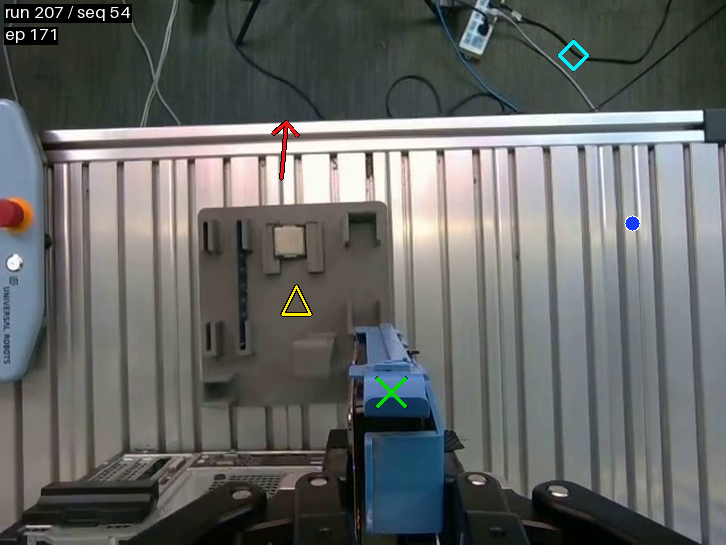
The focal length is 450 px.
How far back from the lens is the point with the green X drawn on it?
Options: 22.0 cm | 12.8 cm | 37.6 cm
12.8 cm
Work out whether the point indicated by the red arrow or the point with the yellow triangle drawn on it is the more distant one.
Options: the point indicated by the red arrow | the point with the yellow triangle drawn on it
the point indicated by the red arrow
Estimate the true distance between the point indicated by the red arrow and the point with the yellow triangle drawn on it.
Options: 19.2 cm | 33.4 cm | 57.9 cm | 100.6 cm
100.6 cm
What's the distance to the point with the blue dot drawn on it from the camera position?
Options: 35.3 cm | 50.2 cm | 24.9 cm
50.2 cm
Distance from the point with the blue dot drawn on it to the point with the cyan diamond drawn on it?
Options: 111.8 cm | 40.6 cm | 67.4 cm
111.8 cm
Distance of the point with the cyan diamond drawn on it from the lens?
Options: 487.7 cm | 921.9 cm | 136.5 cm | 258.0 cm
136.5 cm
